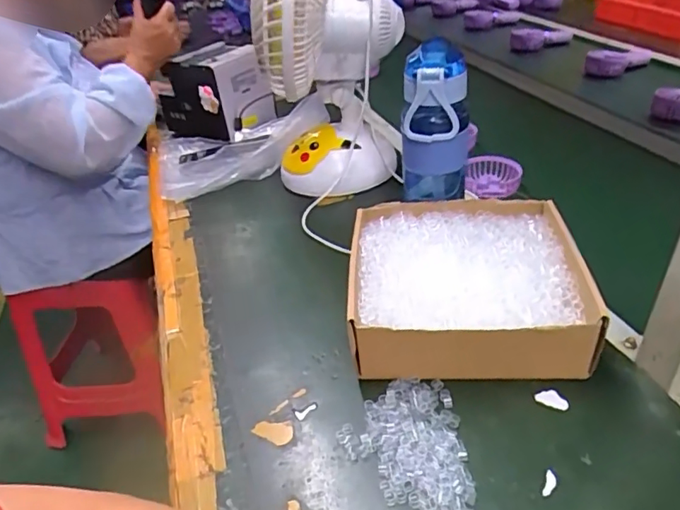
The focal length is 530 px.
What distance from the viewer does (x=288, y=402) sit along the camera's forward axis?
465 mm

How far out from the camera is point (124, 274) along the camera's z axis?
3.444ft

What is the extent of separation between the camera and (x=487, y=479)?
1.286ft

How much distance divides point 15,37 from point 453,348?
30.42 inches

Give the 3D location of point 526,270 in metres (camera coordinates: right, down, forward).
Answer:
(0.175, 0.014, 0.499)

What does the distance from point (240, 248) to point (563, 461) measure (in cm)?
43.4

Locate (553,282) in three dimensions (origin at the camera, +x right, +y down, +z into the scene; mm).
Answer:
(195, 25, 485)

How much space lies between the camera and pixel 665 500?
0.370 metres

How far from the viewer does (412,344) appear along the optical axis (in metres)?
0.442

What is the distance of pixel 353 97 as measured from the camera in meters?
0.770

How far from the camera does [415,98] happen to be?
54.9 centimetres

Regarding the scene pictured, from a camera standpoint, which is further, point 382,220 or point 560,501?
point 382,220

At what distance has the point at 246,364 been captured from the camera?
51.5cm

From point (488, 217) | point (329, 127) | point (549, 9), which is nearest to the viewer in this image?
point (488, 217)

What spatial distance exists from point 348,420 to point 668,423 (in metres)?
0.253

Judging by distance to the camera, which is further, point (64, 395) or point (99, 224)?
point (64, 395)

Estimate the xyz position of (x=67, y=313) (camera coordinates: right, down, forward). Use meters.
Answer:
(-0.626, 0.136, 1.222)

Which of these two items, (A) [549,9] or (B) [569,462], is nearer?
(B) [569,462]

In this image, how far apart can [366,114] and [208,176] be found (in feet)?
0.916

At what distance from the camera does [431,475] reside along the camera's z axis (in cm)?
39.1

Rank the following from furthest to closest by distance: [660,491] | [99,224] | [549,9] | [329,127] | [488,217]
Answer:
1. [549,9]
2. [99,224]
3. [329,127]
4. [488,217]
5. [660,491]

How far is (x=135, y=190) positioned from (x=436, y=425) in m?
0.818

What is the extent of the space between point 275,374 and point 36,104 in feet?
2.035
